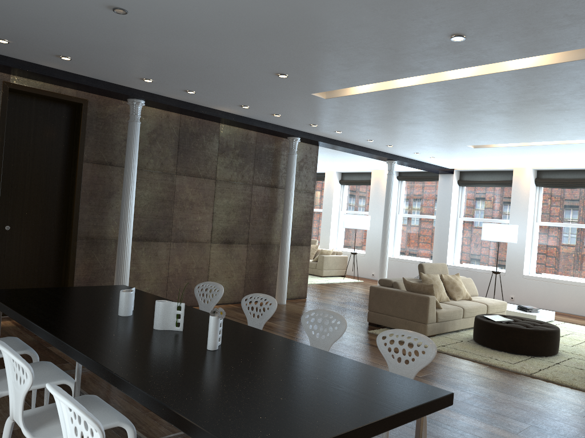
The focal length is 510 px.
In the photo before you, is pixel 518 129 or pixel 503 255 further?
pixel 503 255

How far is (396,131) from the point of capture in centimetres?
800

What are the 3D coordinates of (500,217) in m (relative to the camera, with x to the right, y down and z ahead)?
(4.86, -0.03, 11.84)

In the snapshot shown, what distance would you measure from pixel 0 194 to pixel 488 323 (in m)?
6.29

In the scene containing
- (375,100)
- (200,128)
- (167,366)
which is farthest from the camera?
(200,128)

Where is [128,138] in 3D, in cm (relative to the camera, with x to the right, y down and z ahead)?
(-216, -106, 670)

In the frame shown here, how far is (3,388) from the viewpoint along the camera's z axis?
2759 mm

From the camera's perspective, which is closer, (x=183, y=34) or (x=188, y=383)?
(x=188, y=383)

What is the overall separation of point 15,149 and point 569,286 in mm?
10217

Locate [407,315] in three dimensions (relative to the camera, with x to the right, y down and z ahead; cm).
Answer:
(160, 134, 703)

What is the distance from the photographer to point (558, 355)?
6.49m

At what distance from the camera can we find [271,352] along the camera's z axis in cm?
284

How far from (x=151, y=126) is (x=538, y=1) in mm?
5322

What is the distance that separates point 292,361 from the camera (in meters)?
2.69

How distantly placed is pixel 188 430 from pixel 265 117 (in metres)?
6.31

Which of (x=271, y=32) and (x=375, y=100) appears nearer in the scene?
(x=271, y=32)

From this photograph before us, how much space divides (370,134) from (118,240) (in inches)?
172

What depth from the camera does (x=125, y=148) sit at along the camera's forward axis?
22.8ft

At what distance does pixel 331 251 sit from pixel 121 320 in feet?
34.4

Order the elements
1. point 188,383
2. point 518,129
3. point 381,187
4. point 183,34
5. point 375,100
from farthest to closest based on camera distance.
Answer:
point 381,187, point 518,129, point 375,100, point 183,34, point 188,383

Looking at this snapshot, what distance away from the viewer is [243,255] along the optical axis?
27.8ft

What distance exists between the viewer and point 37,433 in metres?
2.27

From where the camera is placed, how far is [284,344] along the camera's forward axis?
302cm
